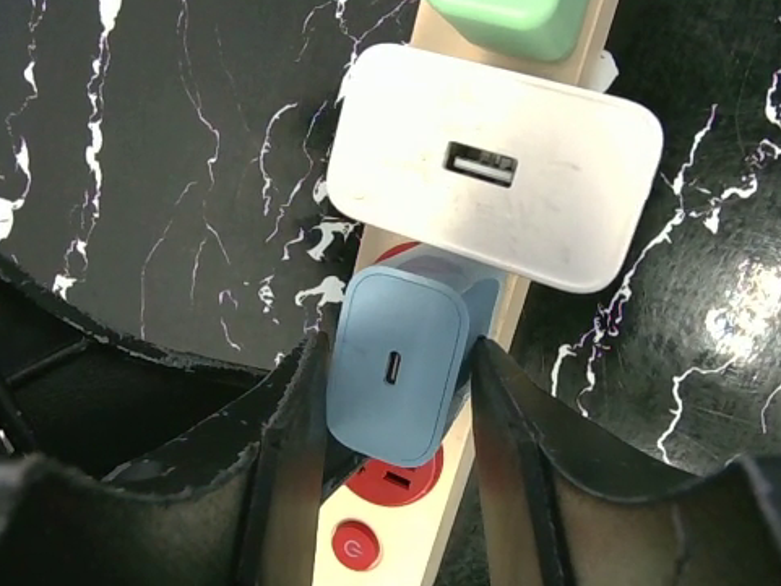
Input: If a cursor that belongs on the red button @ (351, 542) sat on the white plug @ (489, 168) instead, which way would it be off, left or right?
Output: Right
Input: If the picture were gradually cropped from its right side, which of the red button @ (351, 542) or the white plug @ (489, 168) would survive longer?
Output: The red button
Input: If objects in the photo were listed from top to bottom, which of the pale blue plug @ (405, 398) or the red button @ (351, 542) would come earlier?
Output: The pale blue plug
